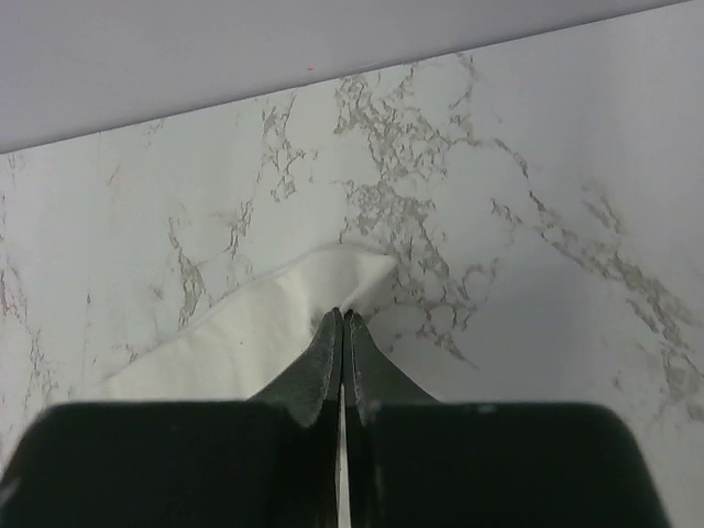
Between the white t-shirt at pixel (331, 286) and the spot at pixel (514, 244), which is further from where the shot was taken?
Options: the spot at pixel (514, 244) | the white t-shirt at pixel (331, 286)
=> the white t-shirt at pixel (331, 286)
What's the distance to the spot at pixel (645, 37) from the camera position?
Options: 59.2 cm | 13.2 cm | 125.5 cm | 27.9 cm
=> 13.2 cm
I'd like the distance from the camera to the spot at pixel (374, 311).
Options: 4.7 cm | 15.9 cm | 8.7 cm | 29.1 cm
=> 15.9 cm
